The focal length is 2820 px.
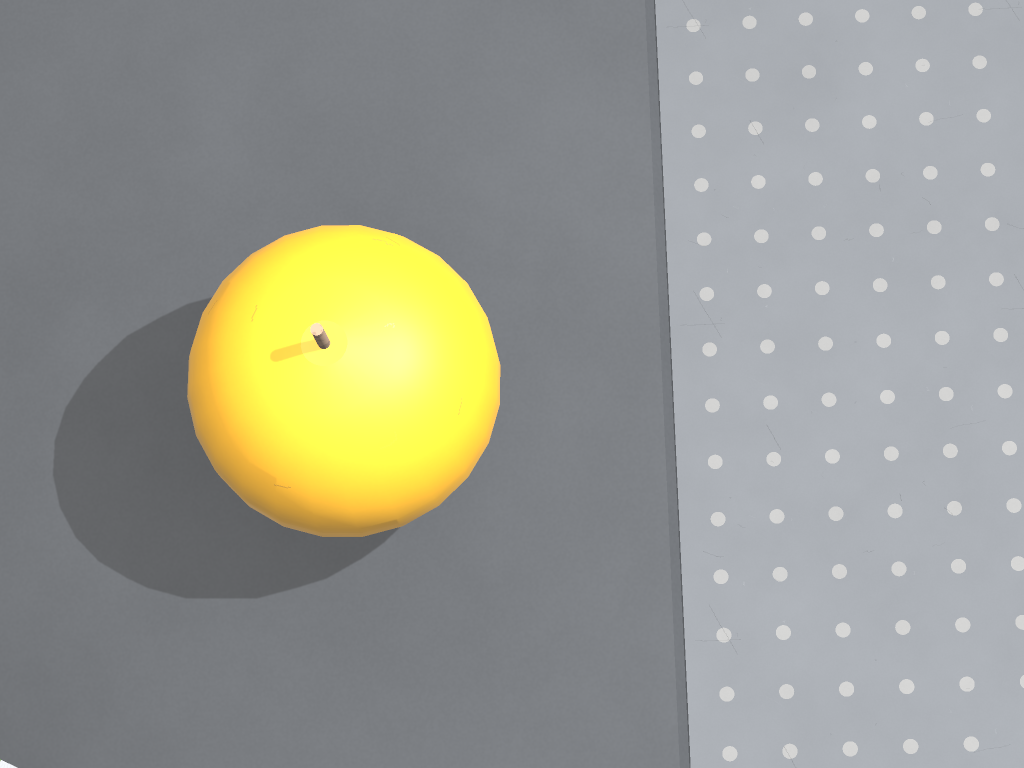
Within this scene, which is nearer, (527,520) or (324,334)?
(324,334)

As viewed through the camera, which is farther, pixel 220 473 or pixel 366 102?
pixel 366 102

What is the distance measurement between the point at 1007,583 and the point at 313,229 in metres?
0.908

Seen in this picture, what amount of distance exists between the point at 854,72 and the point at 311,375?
0.988 metres

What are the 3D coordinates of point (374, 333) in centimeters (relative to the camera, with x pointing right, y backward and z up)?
(-2.7, -55.6, 1.0)

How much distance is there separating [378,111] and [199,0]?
0.050m

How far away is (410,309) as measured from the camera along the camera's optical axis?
22.06 inches

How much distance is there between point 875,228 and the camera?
4.856ft

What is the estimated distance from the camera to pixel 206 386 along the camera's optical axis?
56.6cm

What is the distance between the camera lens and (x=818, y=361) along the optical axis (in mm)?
1464

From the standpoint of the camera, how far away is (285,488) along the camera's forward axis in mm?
563

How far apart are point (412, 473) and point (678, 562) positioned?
0.071 m

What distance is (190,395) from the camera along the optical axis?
575 mm

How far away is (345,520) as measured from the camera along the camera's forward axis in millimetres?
569

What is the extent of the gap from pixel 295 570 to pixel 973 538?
34.52 inches

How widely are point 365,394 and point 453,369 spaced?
2.0 centimetres

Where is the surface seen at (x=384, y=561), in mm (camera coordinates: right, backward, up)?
(-27, -604, -38)

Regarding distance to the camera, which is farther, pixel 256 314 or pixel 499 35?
pixel 499 35

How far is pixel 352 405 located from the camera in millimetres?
554

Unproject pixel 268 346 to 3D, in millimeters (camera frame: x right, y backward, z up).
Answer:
(-48, -558, 7)

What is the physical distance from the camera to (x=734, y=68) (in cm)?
150.8
